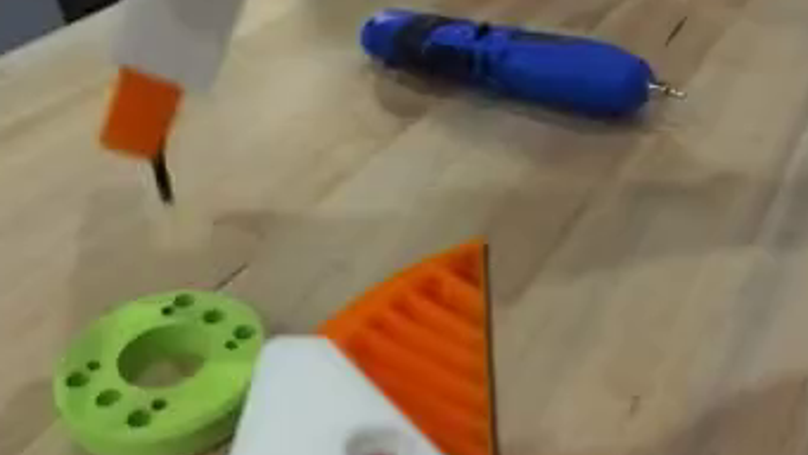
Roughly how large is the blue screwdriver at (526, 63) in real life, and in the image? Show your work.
Real size ≈ 22.7 cm
Edge pixels: (362, 28), (679, 96)
Size in pixels = √((679 − 362)² + (96 − 28)²) = 324 px
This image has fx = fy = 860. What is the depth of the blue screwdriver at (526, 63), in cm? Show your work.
Distance from the camera = focal length × real size ÷ size in pixels = 860 × 22.7 ÷ 324 = 60.3 cm
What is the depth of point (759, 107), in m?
0.58
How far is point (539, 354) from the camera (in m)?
0.40
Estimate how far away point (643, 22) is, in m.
0.69
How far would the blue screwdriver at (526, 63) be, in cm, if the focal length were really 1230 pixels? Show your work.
Distance from the camera = focal length × real size ÷ size in pixels = 1230 × 22.7 ÷ 324 = 86.2 cm
